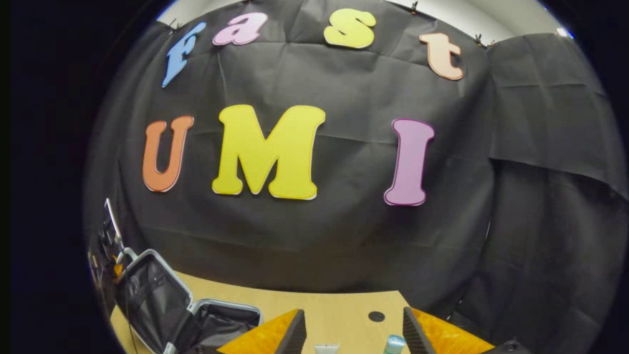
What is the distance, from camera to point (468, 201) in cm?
79.9

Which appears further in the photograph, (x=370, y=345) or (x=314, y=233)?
(x=314, y=233)

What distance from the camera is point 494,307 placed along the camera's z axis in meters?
0.636

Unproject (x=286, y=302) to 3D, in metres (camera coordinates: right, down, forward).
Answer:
(-0.108, 0.457, 0.673)

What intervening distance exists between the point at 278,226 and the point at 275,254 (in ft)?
0.373

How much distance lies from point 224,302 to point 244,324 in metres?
0.090

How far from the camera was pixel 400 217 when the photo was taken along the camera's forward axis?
2.472ft

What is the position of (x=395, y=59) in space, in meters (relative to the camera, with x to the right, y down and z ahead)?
(0.264, -0.507, 0.732)

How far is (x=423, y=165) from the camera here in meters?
0.735

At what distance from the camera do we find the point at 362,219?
0.728 metres

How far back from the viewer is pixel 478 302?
72.5 centimetres

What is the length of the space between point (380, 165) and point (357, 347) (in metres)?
0.612

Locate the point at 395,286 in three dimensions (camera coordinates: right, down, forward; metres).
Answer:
(0.304, 0.464, 0.766)

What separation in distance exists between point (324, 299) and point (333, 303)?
37mm

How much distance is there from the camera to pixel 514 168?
0.715 m

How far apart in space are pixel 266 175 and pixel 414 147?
480mm

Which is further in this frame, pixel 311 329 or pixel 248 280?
pixel 248 280

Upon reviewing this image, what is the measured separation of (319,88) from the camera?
721 millimetres

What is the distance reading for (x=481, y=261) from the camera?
783mm

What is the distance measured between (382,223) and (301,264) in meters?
0.316

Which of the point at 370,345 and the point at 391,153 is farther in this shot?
the point at 391,153
